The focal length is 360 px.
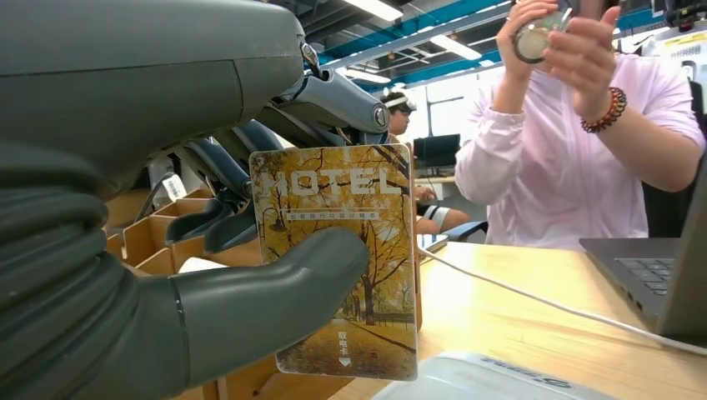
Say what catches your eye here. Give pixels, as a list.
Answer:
- hotel key card (390, 258)

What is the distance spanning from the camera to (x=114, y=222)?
90.3 cm
